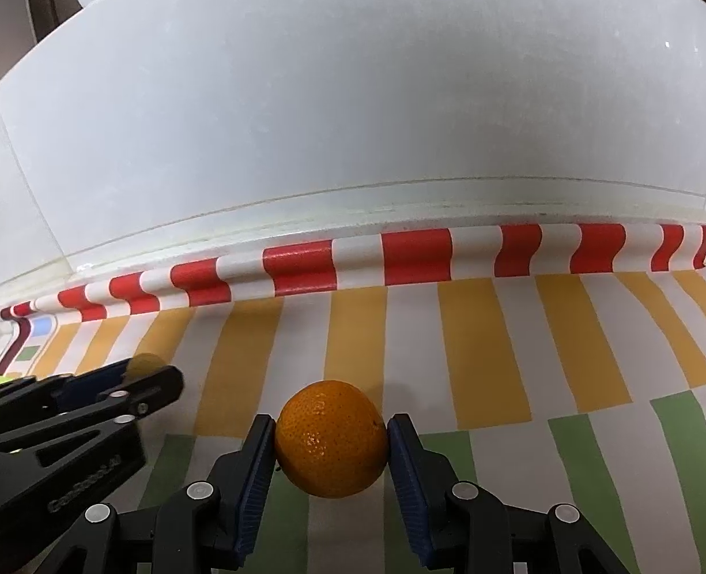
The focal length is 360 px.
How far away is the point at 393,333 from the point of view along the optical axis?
19.9 centimetres

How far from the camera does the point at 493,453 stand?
5.26 inches

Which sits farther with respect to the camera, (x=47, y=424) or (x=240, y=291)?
(x=240, y=291)

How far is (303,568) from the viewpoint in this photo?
0.10 meters

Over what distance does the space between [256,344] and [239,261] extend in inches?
2.18

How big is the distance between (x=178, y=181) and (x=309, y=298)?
122mm

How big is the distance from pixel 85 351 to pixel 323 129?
25.0 centimetres

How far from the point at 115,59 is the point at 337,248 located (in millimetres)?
199

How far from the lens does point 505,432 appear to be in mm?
141

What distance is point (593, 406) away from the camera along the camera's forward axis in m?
0.14

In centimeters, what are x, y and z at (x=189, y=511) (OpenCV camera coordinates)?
(-3.4, 4.6, 5.7)

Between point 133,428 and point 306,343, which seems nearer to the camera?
point 133,428

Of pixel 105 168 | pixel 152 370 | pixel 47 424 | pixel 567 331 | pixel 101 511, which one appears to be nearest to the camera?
pixel 101 511

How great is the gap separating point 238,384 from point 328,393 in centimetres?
9.9

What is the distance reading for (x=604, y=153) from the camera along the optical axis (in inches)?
7.52

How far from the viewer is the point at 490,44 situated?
0.524ft

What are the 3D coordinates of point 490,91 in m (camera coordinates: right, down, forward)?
(0.082, -0.118, 0.178)

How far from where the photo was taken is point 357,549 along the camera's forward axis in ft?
0.36

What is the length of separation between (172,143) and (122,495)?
0.21m

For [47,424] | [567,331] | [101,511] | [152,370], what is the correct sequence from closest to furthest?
[101,511] → [47,424] → [152,370] → [567,331]

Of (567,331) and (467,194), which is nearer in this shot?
(567,331)

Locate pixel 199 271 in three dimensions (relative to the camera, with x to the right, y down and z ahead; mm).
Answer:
(-103, -12, 224)

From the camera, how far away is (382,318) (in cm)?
21.0
